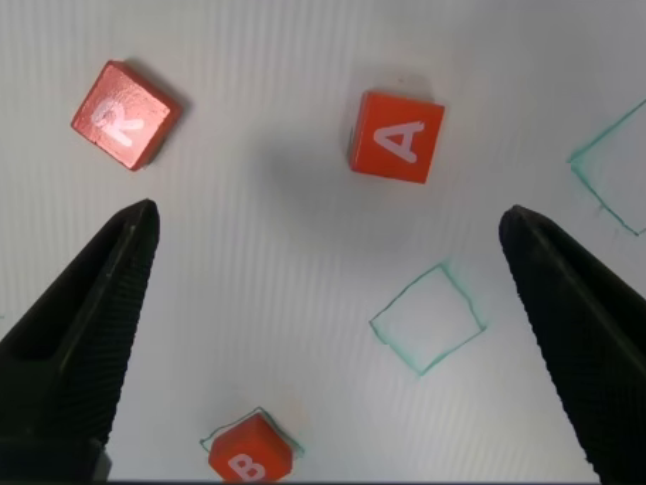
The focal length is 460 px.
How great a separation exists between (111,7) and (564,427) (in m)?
0.28

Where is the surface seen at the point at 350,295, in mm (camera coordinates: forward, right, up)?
(208, 12, -24)

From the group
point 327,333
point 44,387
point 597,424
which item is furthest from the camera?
point 327,333

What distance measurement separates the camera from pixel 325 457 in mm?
238

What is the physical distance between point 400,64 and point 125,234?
12.5cm

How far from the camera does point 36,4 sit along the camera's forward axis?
163mm

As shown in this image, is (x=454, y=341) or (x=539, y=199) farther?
(x=454, y=341)

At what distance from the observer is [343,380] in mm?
223

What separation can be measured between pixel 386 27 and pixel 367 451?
19.9cm

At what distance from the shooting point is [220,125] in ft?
0.59

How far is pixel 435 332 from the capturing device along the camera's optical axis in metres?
0.22

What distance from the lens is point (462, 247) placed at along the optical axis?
0.663 feet

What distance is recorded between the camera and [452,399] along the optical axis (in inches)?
8.98

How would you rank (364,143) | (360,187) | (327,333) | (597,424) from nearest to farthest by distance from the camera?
1. (597,424)
2. (364,143)
3. (360,187)
4. (327,333)

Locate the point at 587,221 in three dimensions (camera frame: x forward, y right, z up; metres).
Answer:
(0.200, 0.111, 0.009)

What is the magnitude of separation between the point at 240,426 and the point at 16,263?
0.431 ft

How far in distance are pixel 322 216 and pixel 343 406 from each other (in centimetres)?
9.8

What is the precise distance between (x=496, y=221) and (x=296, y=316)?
96mm

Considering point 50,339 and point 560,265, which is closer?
point 50,339

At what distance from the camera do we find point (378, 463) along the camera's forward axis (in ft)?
0.79

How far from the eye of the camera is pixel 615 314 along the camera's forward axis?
90 millimetres

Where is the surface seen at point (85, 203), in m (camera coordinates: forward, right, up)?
(0.189, -0.102, 0.017)

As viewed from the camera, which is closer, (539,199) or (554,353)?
(554,353)
